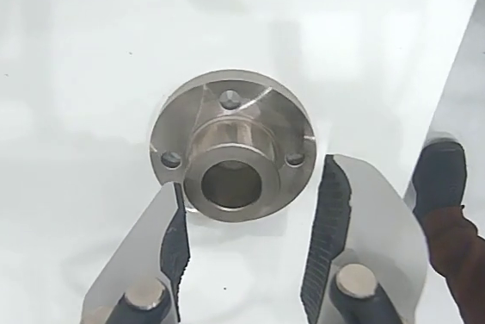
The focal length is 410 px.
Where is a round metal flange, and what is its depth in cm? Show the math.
Pixel: (234, 137)
Edge pixels: (172, 95), (298, 194)
Size in pixels = sqrt((298 - 172)**2 + (194 - 95)**2) = 160 px
Physical size ~ 5.2 cm
Distance from the camera = focal length * physical size / size in pixels = 410 * 5.2 / 160 = 13.3 cm
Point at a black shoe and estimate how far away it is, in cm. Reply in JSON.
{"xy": [440, 165], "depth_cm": 82.1}
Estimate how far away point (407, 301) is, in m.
0.089
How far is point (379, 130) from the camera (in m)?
0.139
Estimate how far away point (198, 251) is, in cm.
17.3
